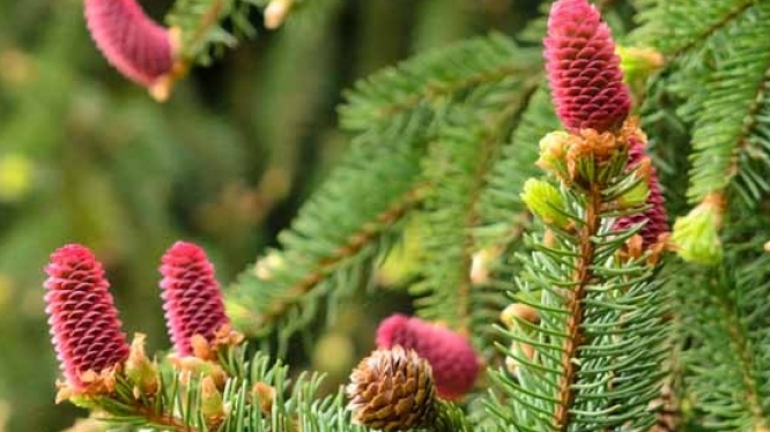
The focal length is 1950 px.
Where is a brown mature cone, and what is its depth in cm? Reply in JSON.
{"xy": [392, 390], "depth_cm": 54.6}
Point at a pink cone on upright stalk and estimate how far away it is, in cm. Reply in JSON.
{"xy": [82, 317], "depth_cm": 54.7}
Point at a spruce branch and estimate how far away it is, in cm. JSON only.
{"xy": [585, 343], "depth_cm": 56.0}
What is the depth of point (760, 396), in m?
0.612
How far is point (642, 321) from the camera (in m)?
0.570
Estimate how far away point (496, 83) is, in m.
0.798
